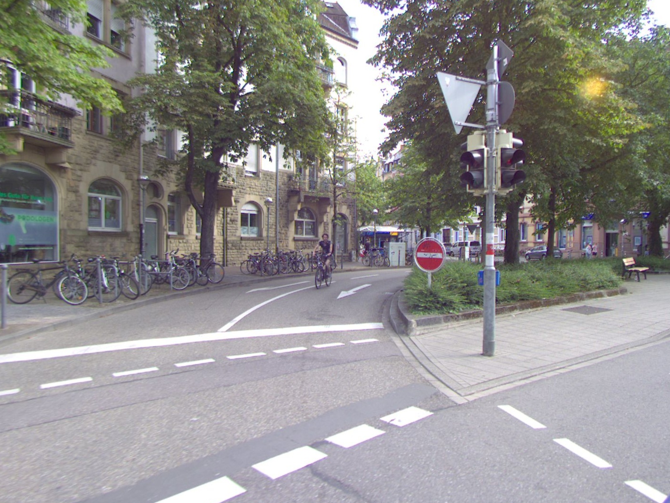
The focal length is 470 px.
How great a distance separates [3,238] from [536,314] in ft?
48.6

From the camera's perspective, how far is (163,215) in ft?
71.2

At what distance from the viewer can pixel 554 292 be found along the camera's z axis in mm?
11622

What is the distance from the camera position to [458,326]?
8.55 meters

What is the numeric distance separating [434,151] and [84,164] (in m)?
12.8

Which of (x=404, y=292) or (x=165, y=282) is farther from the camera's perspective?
(x=165, y=282)

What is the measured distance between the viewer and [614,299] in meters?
11.8

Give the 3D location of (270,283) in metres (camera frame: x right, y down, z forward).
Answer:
(-2.35, 1.14, 17.12)

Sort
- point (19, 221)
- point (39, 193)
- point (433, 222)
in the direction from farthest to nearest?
point (433, 222), point (39, 193), point (19, 221)

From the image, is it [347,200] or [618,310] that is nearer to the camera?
[618,310]

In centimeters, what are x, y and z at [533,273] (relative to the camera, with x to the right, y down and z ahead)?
(520, 55, 1257)

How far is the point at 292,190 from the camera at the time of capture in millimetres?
29931

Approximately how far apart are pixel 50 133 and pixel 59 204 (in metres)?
2.33

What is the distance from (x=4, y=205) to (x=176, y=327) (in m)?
13.3

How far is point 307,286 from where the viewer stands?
51.6 ft

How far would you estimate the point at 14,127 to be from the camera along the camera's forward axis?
1339 centimetres

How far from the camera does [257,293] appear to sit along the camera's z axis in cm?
1357

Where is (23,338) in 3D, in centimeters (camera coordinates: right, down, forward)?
(-477, 128, 705)

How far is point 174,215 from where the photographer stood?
23196 mm

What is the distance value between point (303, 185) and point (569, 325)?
23175 mm

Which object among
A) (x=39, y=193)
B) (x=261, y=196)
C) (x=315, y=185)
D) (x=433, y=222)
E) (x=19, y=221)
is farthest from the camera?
(x=433, y=222)

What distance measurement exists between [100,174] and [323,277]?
9.69 meters

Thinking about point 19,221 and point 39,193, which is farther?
point 39,193
